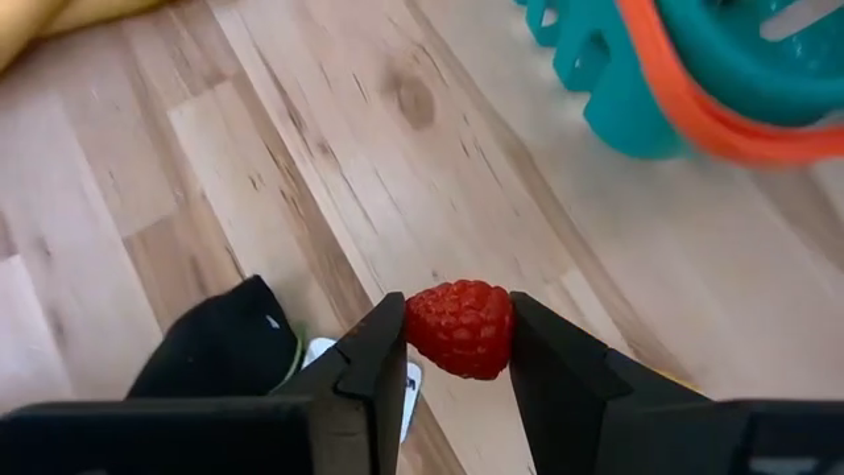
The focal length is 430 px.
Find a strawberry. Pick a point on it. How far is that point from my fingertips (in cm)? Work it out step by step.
Where the fingertips would meet: pixel (464, 315), depth ≈ 11.0 cm
Strawberry: pixel (458, 314), depth ≈ 9.7 cm
Ahead = object depth − fingertip depth = 9.7 − 11.0 = -1.3 cm
Right of the fingertips ≈ -0.3 cm
Down from the fingertips ≈ -0.2 cm
Straight-line distance = √(ahead² + right² + down²) = √((-1.3)² + (-0.3)² + (-0.2)²) = 1.3 cm
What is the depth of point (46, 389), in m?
0.186
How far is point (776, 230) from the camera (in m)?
0.195
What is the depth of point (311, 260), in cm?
19.6
